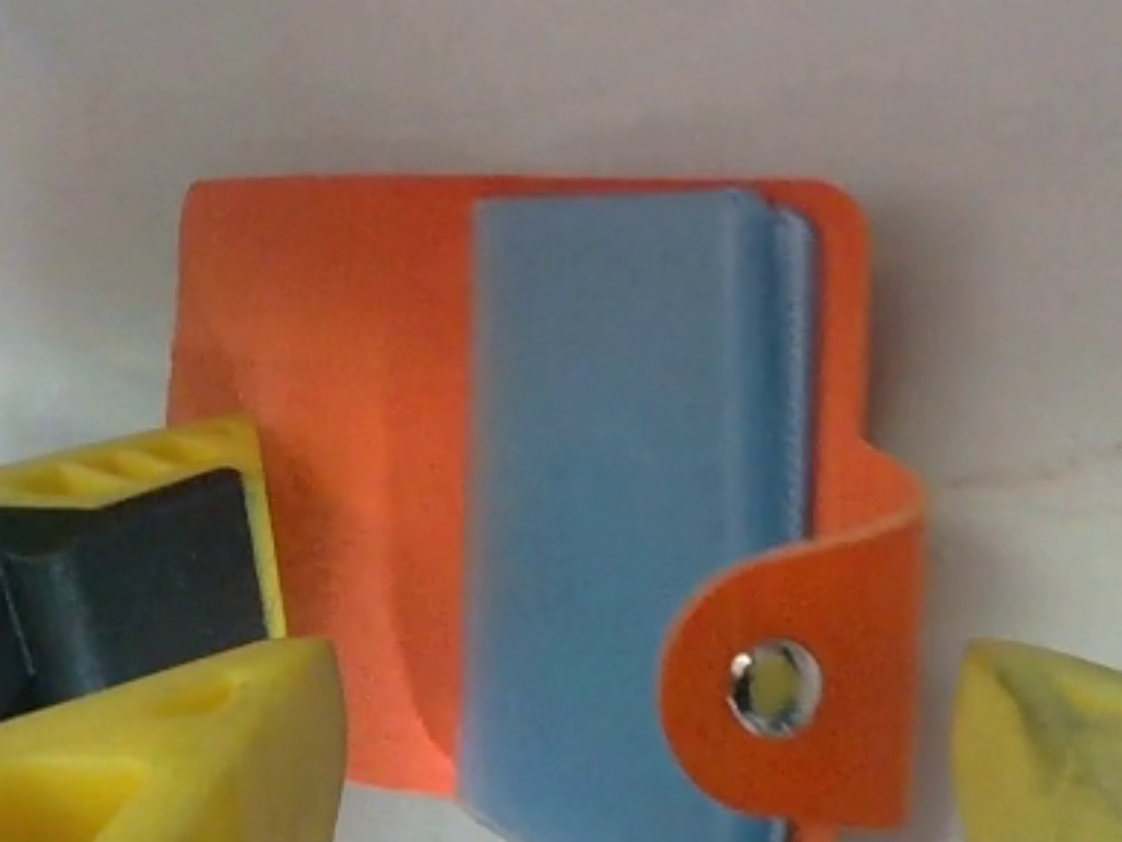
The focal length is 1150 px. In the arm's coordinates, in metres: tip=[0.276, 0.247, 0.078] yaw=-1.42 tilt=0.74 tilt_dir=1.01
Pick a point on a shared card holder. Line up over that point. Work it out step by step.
Shared card holder: at (362, 432)
Spot straight below the gripper: (761, 635)
Offset right in the picture ~ -0.093 m
Offset up in the picture ~ 0.008 m
Picture right, in the arm's axes = (cos(yaw), sin(yaw)) = (cos(-1.42), sin(-1.42)) = (0.150, -0.989)
Picture up, in the arm's axes = (-sin(yaw), cos(yaw)) = (0.989, 0.150)
Move = offset right * picture right + offset up * picture up = -0.093 * (0.150, -0.989) + 0.008 * (0.989, 0.150) = (-0.006, 0.093) m
Goal = tip + move = (0.276, 0.247) + (-0.006, 0.093) = (0.270, 0.340) m
Distance to move = sqrt((-0.006)**2 + 0.093**2) = 0.093 m
Lined up to begin with (within 0.02 m)? 0.093 >= 0.02, so no
